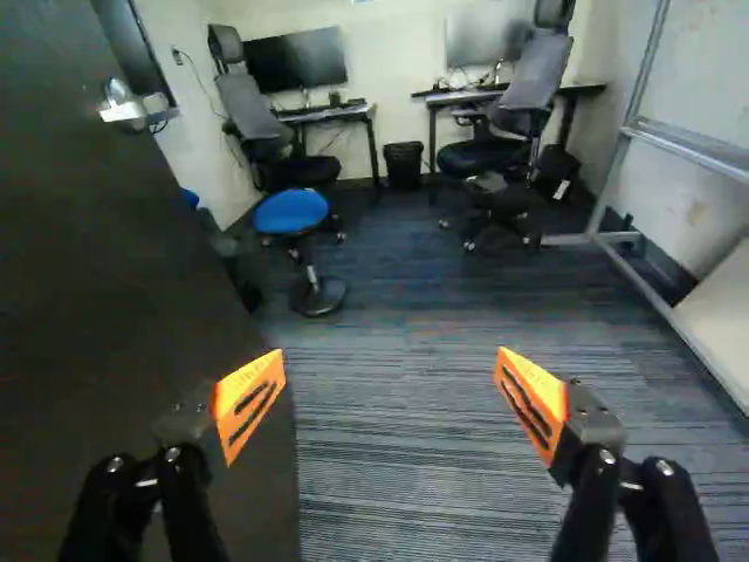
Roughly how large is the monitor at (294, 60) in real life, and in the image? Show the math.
Actual span ≈ 80.9 cm
Opposite edges: (246, 68), (343, 54)
Apparent span = √((343 - 246)² + (68 - 54)²) = 98 px
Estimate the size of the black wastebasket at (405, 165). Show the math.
Actual span ≈ 30.6 cm
Opposite edges: (387, 165), (420, 165)
Apparent span = 420 - 387 = 33 px
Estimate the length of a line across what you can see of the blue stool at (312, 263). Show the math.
Actual span ≈ 59.4 cm
Opposite edges: (280, 192), (333, 309)
Apparent span = √((333 - 280)² + (309 - 192)²) = 128 px
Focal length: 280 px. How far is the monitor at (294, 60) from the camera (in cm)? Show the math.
Distance = focal length × actual span / apparent span = 280 × 80.9 / 98 = 231.1 cm
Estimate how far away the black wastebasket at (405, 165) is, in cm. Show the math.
Distance = focal length × actual span / apparent span = 280 × 30.6 / 33 = 259.6 cm
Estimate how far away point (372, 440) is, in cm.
94.9
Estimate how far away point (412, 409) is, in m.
1.022
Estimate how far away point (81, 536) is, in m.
0.076
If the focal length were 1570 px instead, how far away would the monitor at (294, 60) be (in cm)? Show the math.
Distance = focal length × actual span / apparent span = 1570 × 80.9 / 98 = 1296.1 cm
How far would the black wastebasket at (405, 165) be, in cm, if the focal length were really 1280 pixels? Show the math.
Distance = focal length × actual span / apparent span = 1280 × 30.6 / 33 = 1186.9 cm
